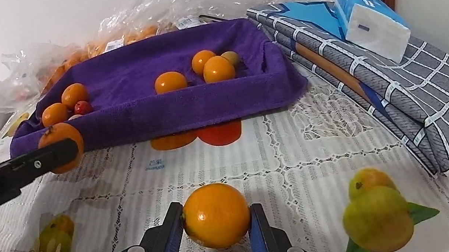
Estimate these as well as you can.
Operator: Give me the range from the camera to the purple towel-lined tray. (in centimetres)
Robot: 18.9
Operator: Measure the width of the larger orange @ column 216, row 214 from the image. (in centimetres)
Robot: 3.3
Operator: So how far away from us is the larger orange @ column 216, row 214 in this picture? (in centimetres)
Robot: 10.3
